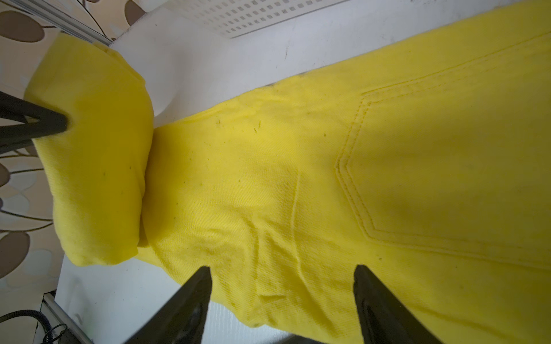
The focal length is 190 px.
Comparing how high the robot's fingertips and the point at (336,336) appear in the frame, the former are higher.
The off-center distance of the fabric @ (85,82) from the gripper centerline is 21.3 centimeters left.
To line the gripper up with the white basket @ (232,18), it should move 6.0 centimeters left and 13.9 centimeters up.
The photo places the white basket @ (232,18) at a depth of 24.3 centimeters.
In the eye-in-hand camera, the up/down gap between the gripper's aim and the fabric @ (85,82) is 7.3 centimeters up.
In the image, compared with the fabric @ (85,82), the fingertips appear lower.
